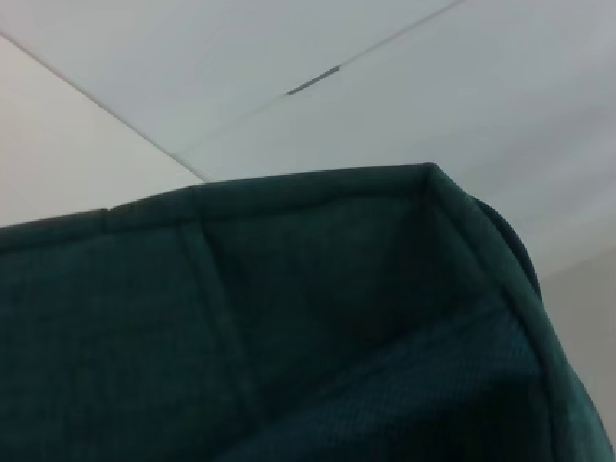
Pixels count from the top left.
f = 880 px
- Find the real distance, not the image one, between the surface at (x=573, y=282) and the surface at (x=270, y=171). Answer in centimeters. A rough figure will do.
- 99 cm.
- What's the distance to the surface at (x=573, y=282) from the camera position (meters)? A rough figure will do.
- 1.57 m.
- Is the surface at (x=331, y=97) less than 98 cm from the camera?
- Yes.
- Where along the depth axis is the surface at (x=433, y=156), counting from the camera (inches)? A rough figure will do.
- 33 in.
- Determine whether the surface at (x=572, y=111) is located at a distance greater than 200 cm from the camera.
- No.
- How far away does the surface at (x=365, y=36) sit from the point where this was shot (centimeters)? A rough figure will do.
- 60 cm.
